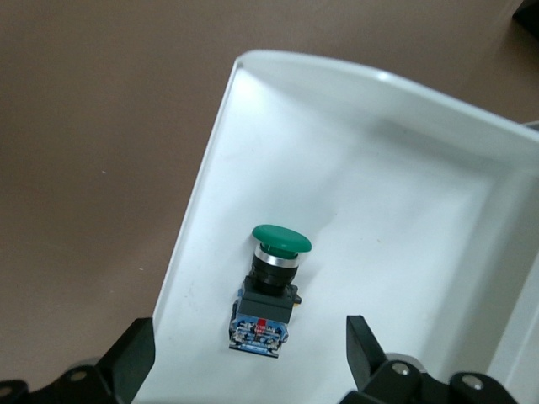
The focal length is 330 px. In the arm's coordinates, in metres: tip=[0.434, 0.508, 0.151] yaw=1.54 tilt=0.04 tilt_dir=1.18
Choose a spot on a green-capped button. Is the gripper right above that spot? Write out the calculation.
Green-capped button: at (271, 285)
Where the gripper would land: (251, 291)
Offset right in the image ≈ 0.013 m
Offset up in the image ≈ 0.003 m
Image right, in the arm's axes = (cos(yaw), sin(yaw)) = (cos(1.54), sin(1.54)) = (0.031, 1.000)
Image up, in the arm's axes = (-sin(yaw), cos(yaw)) = (-1.000, 0.031)
Move = offset right * image right + offset up * image up = 0.013 * (0.031, 1.000) + 0.003 * (-1.000, 0.031) = (-0.003, 0.013) m
Goal = tip + move = (0.434, 0.508) + (-0.003, 0.013) = (0.431, 0.521) m
Distance to move = sqrt((-0.003)^2 + 0.013^2) = 0.013 m
Lined up (within 0.02 m)? 0.013 < 0.02, so yes
